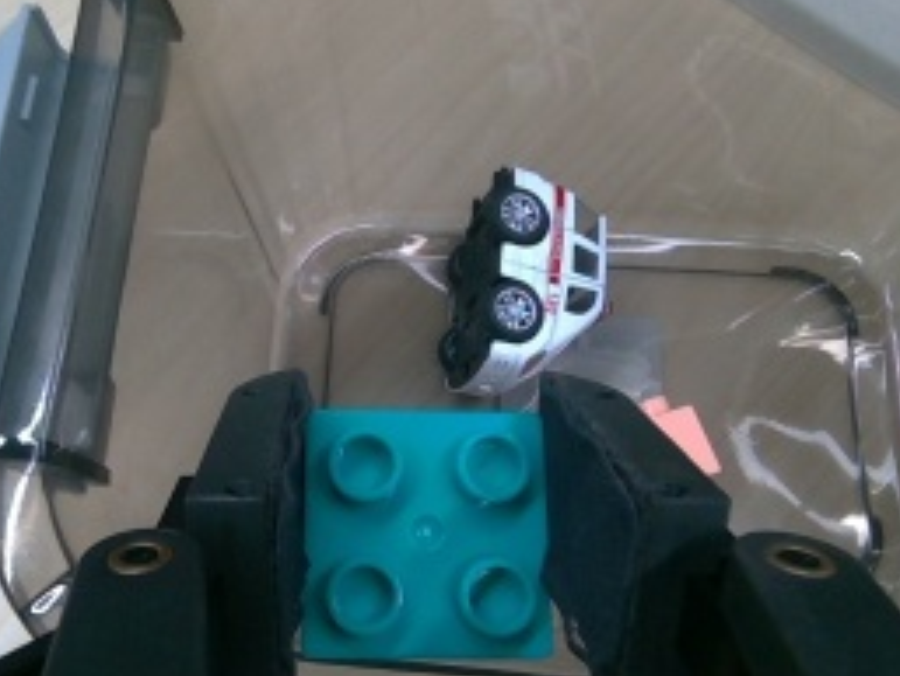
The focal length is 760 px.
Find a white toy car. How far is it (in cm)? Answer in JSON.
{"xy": [527, 278], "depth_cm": 20.4}
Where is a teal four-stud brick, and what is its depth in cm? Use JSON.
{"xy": [421, 537], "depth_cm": 10.4}
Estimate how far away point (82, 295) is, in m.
0.125
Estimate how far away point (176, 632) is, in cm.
6.2
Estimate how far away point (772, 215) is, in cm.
25.7
